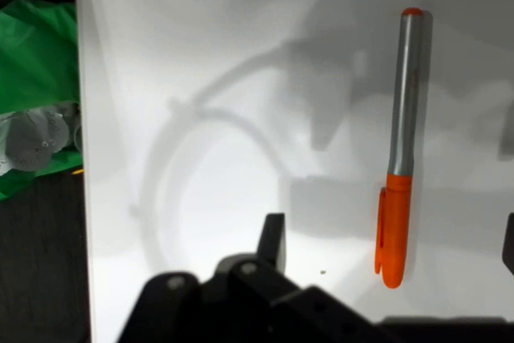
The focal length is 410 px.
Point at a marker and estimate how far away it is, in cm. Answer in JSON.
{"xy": [401, 153], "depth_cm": 20.1}
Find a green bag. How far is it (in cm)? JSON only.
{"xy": [20, 64], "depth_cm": 77.8}
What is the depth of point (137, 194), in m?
0.221
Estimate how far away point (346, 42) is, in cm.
19.1
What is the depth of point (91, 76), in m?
0.204
